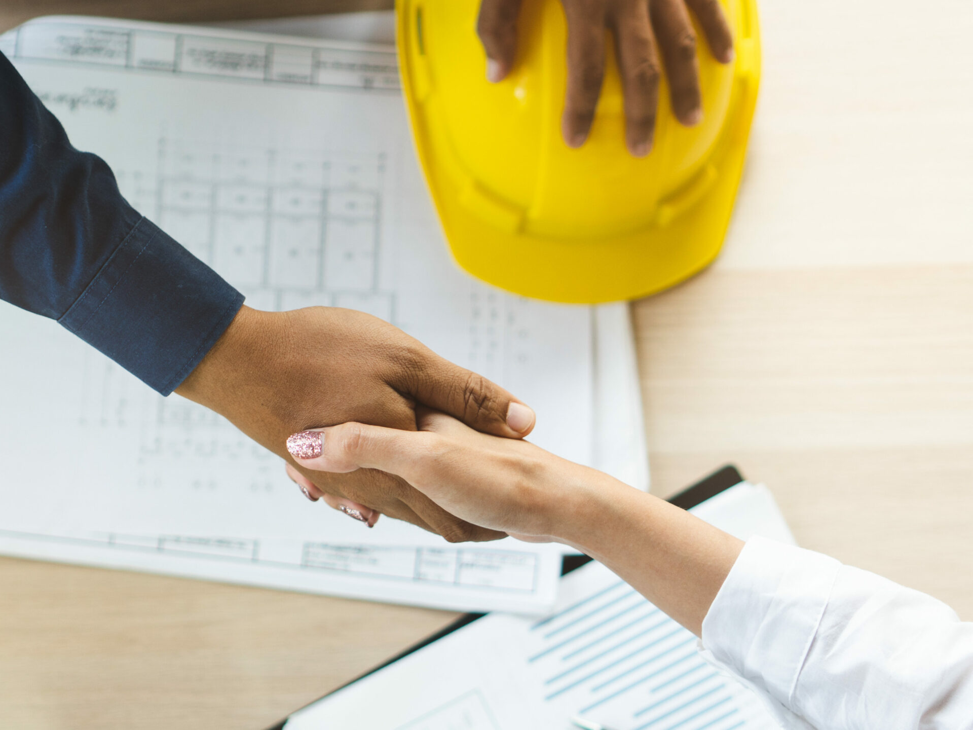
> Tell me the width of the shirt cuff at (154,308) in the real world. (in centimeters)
7.5 centimeters.
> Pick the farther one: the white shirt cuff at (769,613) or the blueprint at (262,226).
The blueprint.
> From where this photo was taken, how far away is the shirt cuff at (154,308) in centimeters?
40.9 centimeters.
